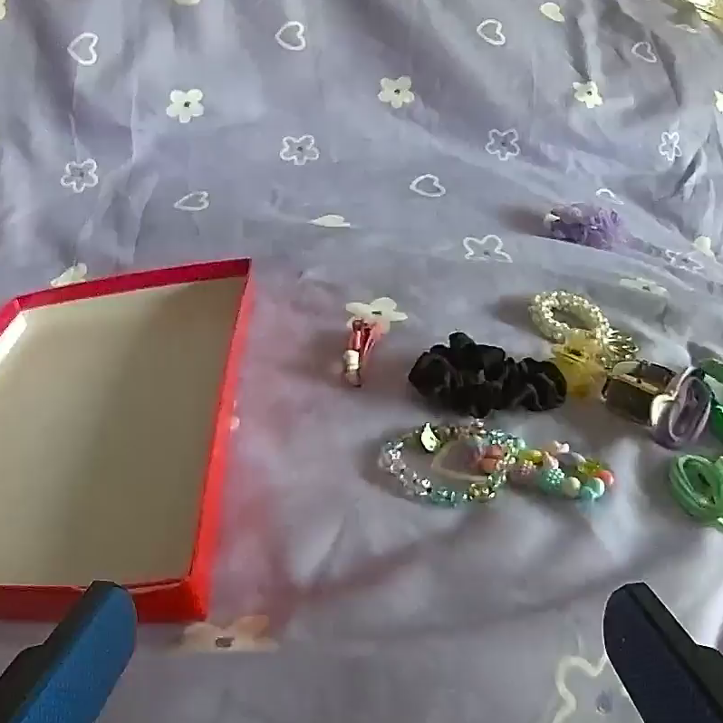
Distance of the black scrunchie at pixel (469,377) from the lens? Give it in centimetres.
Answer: 30.8 centimetres
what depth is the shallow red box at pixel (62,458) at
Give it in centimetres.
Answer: 27.9 centimetres
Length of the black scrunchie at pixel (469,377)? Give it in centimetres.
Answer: 8.4 centimetres
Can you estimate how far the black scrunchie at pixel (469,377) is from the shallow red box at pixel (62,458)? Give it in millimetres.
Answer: 234 millimetres
